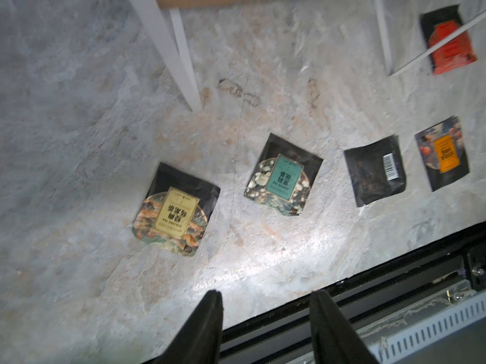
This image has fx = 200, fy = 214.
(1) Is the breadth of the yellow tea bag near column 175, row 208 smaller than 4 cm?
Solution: No
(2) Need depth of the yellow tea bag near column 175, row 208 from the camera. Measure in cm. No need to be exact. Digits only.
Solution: 25
